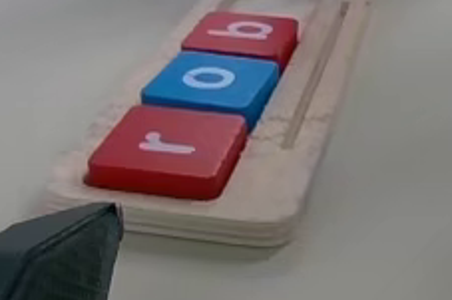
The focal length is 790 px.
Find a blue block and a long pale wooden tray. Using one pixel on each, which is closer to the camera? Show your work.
Blue block: pixel (198, 82), depth: about 21.1 cm
Long pale wooden tray: pixel (259, 207), depth: about 17.1 cm
Depths: 17.1 < 21.1
Closer to the camera: long pale wooden tray
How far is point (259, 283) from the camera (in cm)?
16.0
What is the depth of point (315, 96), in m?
0.22
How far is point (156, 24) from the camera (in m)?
0.27
